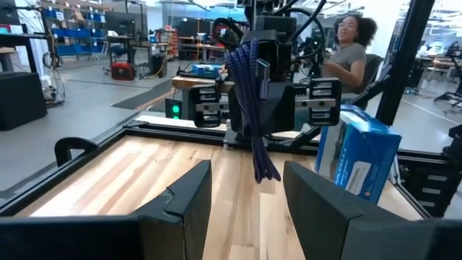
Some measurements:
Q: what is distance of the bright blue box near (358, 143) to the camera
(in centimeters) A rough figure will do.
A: 39 centimeters
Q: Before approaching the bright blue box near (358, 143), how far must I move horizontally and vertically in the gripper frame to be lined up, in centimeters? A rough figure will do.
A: Right 20 centimeters, then down 9 centimeters
